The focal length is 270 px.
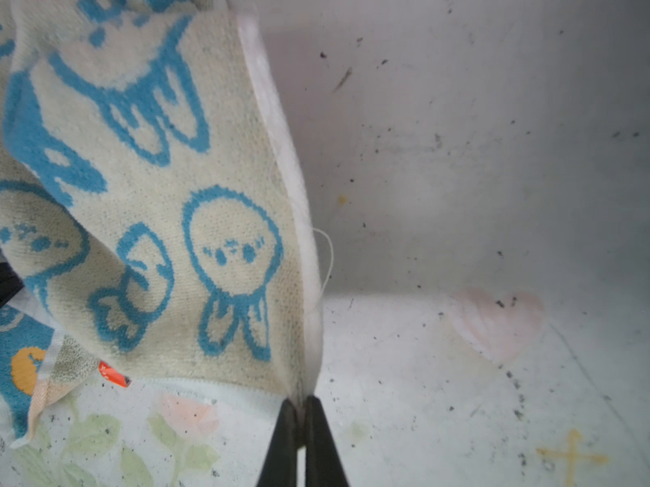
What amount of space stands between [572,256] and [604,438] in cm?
7.7

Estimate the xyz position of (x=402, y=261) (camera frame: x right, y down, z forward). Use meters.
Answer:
(0.036, 0.009, 0.133)

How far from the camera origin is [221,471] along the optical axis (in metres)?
0.162

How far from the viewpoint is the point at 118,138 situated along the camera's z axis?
96mm

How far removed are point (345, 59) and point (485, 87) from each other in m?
0.060

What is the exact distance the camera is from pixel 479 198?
0.411 feet

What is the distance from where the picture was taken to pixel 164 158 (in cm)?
9.5

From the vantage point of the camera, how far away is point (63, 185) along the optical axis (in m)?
0.105

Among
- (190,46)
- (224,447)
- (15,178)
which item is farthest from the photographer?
(224,447)

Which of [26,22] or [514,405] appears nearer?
[26,22]

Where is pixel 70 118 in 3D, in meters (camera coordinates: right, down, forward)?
(-0.095, -0.043, 0.096)

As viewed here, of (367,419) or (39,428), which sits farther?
(39,428)

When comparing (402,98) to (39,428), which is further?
(39,428)

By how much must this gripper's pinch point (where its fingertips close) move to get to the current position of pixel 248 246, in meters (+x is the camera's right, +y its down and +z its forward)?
(-0.019, -0.054, 0.006)

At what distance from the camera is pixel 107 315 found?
0.114 metres

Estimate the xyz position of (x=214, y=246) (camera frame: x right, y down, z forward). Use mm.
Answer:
(-43, 2, 102)

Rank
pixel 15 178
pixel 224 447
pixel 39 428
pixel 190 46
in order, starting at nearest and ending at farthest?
pixel 190 46
pixel 15 178
pixel 224 447
pixel 39 428

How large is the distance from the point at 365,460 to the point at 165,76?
185 millimetres

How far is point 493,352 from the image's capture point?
0.130 meters

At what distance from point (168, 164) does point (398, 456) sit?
16.8 centimetres

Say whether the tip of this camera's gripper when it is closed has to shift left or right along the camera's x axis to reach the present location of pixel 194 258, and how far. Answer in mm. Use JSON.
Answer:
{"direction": "left", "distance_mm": 44}

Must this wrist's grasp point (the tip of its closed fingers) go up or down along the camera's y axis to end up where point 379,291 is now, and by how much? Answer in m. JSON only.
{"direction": "up", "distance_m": 0.033}

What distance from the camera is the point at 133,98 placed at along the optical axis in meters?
0.089

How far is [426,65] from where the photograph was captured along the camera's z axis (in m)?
0.124

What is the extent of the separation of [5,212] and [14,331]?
0.104 meters

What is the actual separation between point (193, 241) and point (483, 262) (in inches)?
4.88

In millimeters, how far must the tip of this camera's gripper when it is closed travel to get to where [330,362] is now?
53
